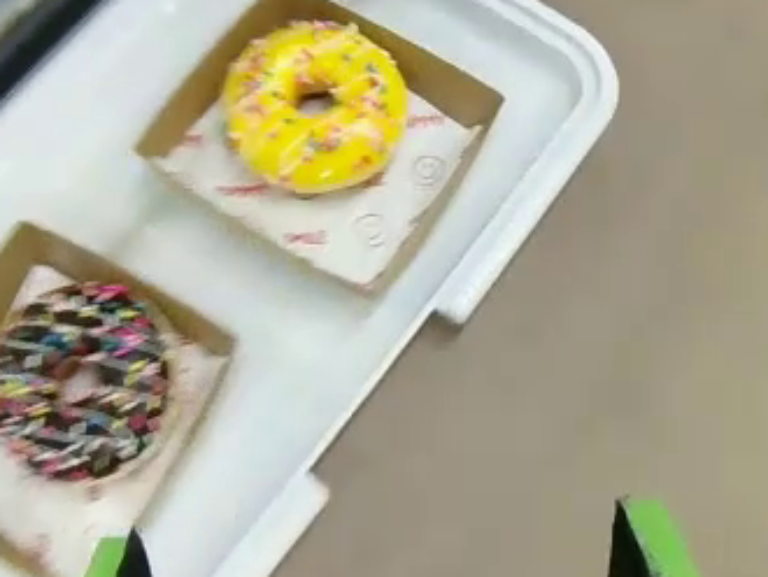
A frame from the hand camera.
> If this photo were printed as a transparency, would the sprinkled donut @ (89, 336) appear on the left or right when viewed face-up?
left
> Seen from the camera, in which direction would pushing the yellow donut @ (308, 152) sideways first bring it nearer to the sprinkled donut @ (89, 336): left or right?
left
